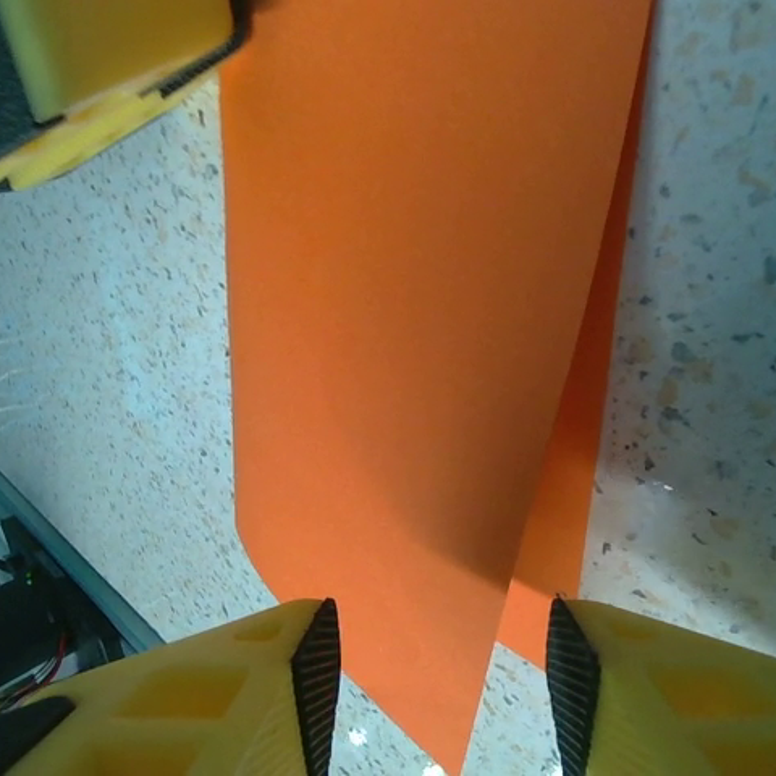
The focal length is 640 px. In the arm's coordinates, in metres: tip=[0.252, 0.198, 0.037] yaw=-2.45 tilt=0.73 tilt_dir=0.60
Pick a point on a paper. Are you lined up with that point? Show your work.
Paper: at (400, 324)
Spot straight below the gripper: (555, 537)
Offset right in the image ≈ -0.036 m
Offset up in the image ≈ 0.033 m
Image right, in the arm's axes = (cos(yaw), sin(yaw)) = (cos(-2.45), sin(-2.45)) = (-0.770, -0.638)
Image up, in the arm's axes = (-sin(yaw), cos(yaw)) = (0.638, -0.770)
Move = offset right × image right + offset up × image up = -0.036 × (-0.770, -0.638) + 0.033 × (0.638, -0.770) = (0.049, -0.002) m
New position = tip + move = (0.252, 0.198) + (0.049, -0.002) = (0.301, 0.196) m
Length of the move = √(0.049² + (-0.002)²) = 0.049 m
Lined up (within 0.02 m)? 0.049 ≥ 0.02, so no
